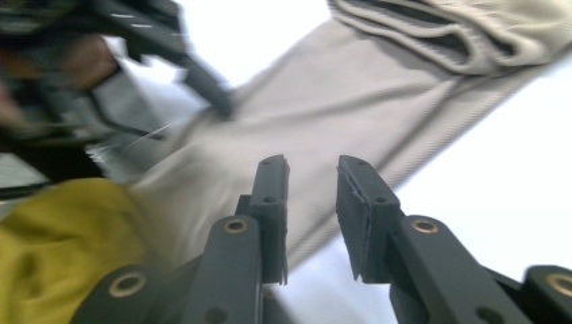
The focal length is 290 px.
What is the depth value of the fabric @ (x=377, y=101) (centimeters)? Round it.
17 centimetres
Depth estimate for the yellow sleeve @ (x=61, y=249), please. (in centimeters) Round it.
25 centimetres
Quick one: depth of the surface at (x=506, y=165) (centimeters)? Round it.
13 centimetres
